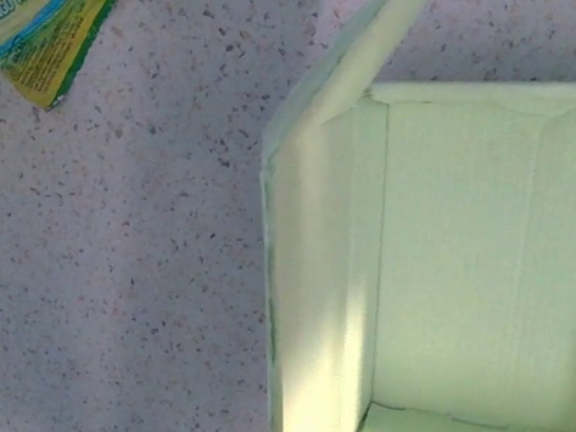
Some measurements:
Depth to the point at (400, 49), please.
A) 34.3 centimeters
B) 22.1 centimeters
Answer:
B
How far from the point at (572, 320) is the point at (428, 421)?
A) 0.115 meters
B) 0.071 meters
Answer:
B
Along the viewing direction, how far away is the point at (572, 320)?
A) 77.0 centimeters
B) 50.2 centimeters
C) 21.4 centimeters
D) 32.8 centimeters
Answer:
C
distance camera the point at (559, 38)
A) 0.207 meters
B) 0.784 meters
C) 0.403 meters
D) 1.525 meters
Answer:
A
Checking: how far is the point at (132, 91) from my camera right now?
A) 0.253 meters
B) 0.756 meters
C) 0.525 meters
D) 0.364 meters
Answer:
A
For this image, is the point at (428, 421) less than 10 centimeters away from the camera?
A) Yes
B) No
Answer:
B
